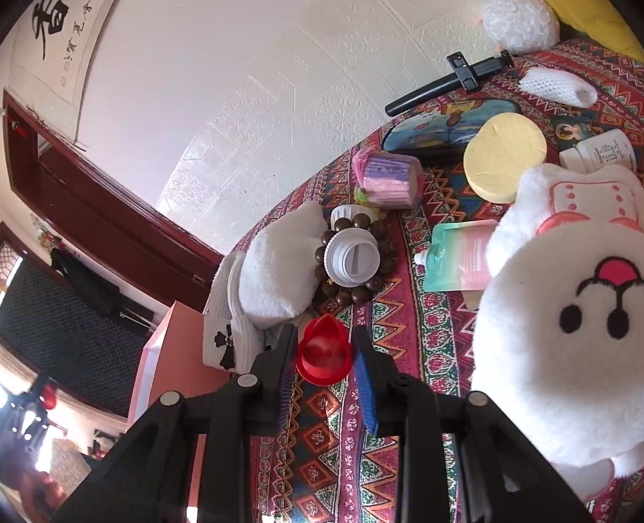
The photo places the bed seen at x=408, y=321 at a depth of 22.2 centimetres.
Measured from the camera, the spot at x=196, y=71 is 46.8 centimetres away.
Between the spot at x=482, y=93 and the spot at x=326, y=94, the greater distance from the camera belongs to the spot at x=326, y=94.
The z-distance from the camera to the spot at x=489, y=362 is 9.8 centimetres.
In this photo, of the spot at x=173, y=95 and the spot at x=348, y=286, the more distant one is the spot at x=173, y=95.
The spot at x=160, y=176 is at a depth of 74.9 centimetres.
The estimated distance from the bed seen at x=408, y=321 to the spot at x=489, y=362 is 12.4 centimetres.
